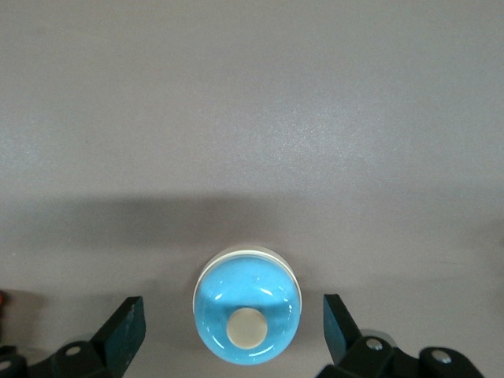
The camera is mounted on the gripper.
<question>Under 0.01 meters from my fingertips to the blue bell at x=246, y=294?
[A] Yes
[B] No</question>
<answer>[B] No</answer>
